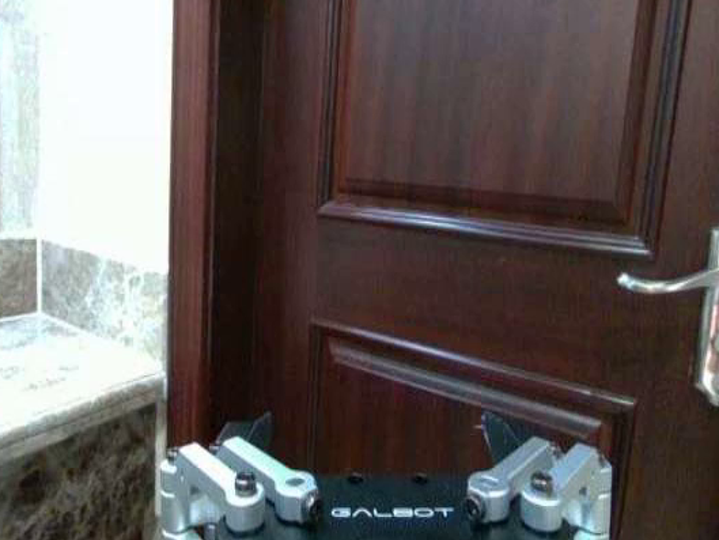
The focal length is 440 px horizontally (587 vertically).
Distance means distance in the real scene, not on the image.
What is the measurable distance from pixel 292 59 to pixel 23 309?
0.62 meters

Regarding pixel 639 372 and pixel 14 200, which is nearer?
pixel 639 372

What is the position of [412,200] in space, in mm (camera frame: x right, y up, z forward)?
(73, 71, 607)

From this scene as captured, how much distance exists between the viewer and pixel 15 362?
0.64 metres

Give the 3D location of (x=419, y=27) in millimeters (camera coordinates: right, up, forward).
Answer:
(80, 241, 591)

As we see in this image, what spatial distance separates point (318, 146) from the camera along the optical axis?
668mm

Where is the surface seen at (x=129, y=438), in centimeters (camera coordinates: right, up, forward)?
(-35.0, -19.3, 66.7)

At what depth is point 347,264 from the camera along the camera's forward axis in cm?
65.7

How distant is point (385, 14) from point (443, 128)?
0.15m

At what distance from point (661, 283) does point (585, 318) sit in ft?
0.30

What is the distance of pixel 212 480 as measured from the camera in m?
0.13

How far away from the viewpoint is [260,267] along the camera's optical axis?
28.60 inches

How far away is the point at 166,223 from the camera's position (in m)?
0.68

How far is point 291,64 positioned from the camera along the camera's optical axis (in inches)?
26.90

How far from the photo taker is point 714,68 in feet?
1.48

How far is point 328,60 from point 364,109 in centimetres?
8.4

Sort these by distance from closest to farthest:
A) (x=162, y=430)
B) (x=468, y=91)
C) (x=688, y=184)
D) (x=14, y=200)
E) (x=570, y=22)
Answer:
(x=688, y=184)
(x=570, y=22)
(x=468, y=91)
(x=162, y=430)
(x=14, y=200)

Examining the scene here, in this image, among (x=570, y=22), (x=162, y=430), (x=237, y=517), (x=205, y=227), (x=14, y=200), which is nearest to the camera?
(x=237, y=517)

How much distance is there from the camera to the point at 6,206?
0.79 m

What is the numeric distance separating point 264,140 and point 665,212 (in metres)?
0.55

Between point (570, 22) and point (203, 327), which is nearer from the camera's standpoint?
point (570, 22)

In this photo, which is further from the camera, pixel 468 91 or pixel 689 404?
pixel 468 91

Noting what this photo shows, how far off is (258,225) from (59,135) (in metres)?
0.42
